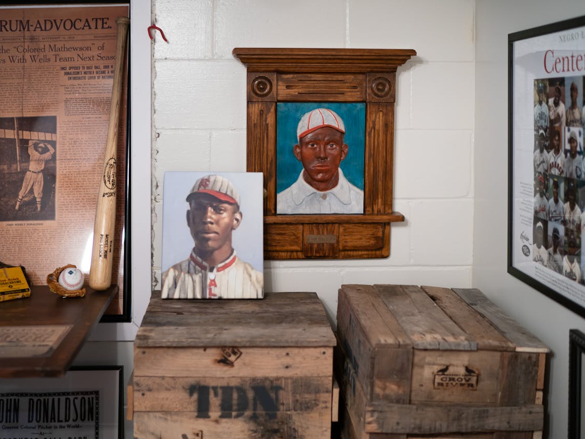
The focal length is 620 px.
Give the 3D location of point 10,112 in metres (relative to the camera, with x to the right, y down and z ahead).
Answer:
(-1.09, -0.41, 2.37)

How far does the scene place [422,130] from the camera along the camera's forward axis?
97.0 inches

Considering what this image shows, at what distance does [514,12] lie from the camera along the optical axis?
6.98 feet

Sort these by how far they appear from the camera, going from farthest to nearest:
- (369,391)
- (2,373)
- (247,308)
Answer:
(247,308), (369,391), (2,373)

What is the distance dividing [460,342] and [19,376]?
1.19 metres

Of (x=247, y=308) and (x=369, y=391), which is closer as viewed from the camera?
(x=369, y=391)

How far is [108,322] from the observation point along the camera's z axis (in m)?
2.40

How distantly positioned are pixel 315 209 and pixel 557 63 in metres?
0.98

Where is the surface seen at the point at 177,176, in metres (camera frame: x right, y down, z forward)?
(-0.43, -0.16, 2.28)

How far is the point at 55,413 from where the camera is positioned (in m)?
2.39

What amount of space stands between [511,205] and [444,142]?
1.43 ft

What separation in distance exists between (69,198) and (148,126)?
0.42m

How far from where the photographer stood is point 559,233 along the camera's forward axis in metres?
1.86

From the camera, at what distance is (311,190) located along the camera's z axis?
2.41 meters

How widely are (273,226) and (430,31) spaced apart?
97 centimetres

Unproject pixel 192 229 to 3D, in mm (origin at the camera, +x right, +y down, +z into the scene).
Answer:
(-364, 38, 2258)

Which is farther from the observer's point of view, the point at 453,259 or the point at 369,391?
the point at 453,259

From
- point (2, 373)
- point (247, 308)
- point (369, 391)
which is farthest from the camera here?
point (247, 308)

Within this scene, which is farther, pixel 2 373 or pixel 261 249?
pixel 261 249

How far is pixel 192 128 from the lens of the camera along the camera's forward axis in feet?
7.79

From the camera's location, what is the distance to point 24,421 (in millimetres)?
2372

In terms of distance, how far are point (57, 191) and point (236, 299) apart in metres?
0.82

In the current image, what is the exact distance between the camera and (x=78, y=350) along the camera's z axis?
1.69m
